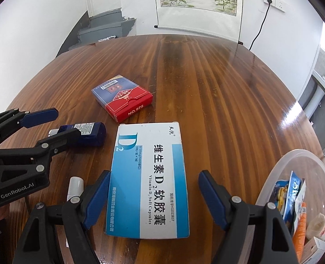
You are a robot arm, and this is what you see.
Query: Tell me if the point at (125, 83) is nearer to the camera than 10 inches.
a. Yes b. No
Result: a. Yes
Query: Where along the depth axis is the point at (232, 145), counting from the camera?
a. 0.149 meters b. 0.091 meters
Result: a. 0.149 meters
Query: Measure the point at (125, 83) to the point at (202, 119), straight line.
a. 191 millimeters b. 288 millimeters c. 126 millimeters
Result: c. 126 millimeters
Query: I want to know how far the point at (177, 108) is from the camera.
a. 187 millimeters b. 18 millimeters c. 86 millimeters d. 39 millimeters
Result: a. 187 millimeters
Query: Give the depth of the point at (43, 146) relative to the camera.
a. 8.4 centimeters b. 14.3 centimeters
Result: a. 8.4 centimeters
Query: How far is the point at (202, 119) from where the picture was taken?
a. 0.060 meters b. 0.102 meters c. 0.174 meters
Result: c. 0.174 meters
